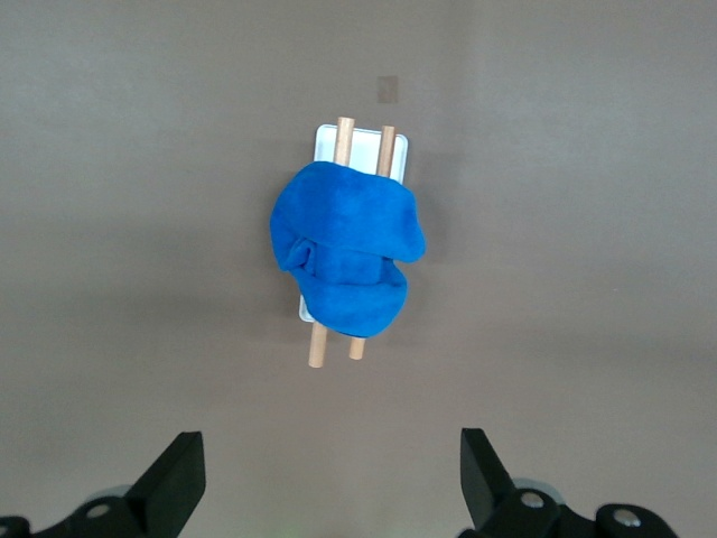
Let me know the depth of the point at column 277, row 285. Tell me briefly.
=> About 54.5 cm.
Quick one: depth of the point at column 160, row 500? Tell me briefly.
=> Roughly 11.8 cm from the viewpoint.
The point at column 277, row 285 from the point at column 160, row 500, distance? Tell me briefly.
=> roughly 43.3 cm
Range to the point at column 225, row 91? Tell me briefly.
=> Close to 49.1 cm.
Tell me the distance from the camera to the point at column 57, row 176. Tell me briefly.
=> Estimated at 50.7 cm.
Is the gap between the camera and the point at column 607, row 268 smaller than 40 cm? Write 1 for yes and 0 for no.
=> 0
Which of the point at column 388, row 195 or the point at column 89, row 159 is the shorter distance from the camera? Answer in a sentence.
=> The point at column 388, row 195 is the nearer one.
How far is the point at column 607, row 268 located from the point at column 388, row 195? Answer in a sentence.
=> I get 32.8 cm.
